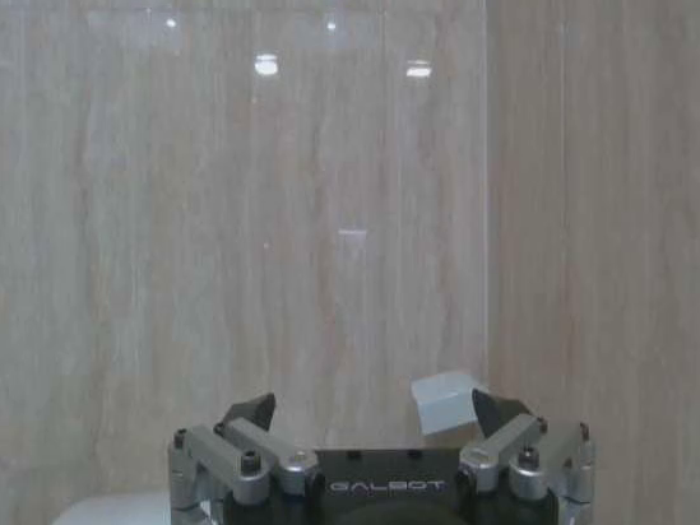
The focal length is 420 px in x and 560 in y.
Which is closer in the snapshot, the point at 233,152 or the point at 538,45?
the point at 538,45

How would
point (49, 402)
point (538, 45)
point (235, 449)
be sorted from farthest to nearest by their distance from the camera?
1. point (49, 402)
2. point (538, 45)
3. point (235, 449)

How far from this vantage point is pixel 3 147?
72.3cm

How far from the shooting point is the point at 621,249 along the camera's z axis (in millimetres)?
397

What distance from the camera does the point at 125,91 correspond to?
0.727 m

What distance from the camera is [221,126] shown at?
2.395 ft

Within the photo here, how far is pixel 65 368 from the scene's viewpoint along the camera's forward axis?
0.722m

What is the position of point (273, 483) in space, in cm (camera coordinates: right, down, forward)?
(-2.6, 5.6, 13.8)

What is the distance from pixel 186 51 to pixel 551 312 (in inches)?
26.23

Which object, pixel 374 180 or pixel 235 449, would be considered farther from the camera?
pixel 374 180

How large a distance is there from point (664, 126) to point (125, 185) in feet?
2.497

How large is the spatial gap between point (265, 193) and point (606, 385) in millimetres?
554

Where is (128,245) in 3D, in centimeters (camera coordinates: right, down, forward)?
(-38.5, -2.2, 72.6)

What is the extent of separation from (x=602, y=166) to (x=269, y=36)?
1.820ft

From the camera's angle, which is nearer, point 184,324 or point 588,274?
point 588,274

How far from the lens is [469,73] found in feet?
2.444

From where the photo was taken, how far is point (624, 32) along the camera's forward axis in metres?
0.401

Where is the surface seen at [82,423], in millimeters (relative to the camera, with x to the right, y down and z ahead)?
(-469, 212, 722)

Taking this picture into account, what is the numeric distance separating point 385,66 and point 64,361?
0.685 m

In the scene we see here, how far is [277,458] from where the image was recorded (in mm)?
140

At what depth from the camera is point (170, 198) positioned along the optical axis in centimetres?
72.7

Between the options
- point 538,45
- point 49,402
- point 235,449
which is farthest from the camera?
point 49,402

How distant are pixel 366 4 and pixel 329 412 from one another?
55.0 centimetres
